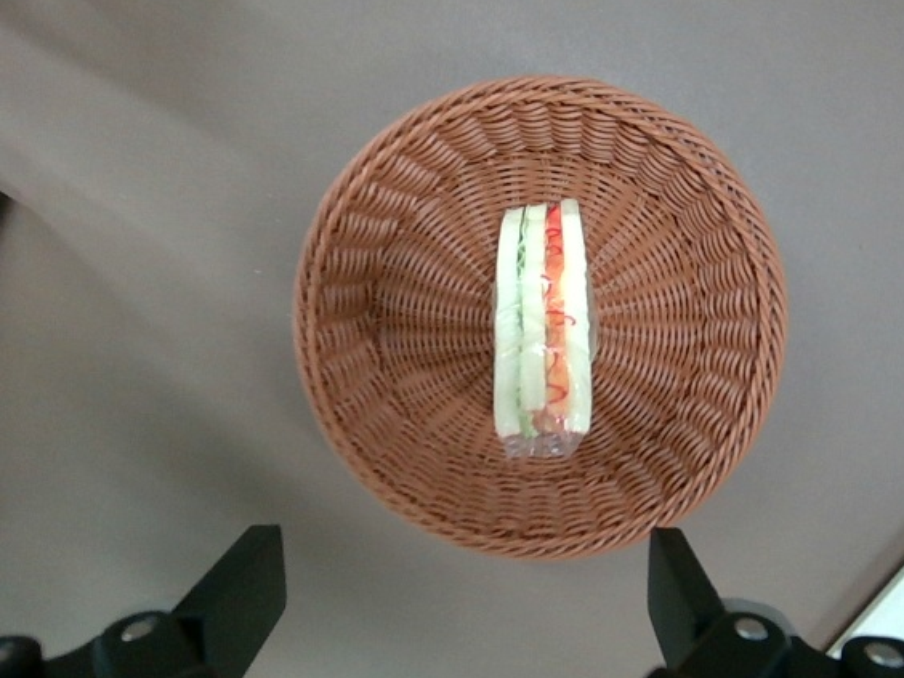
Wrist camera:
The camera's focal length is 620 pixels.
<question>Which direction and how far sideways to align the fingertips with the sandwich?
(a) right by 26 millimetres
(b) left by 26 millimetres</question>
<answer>a</answer>
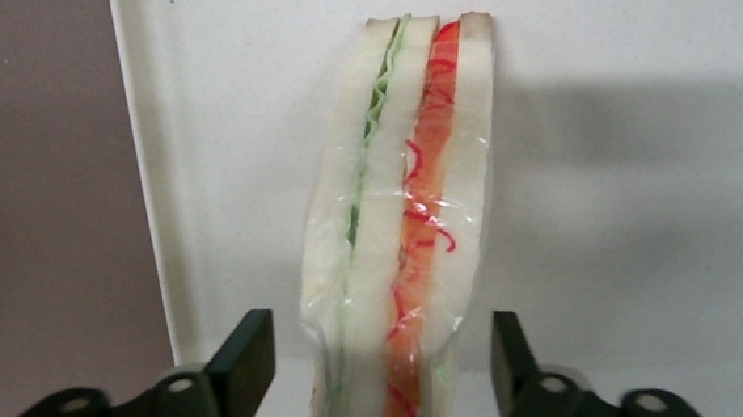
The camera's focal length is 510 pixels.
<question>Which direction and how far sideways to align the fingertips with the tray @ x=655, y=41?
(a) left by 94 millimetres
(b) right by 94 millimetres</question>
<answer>b</answer>
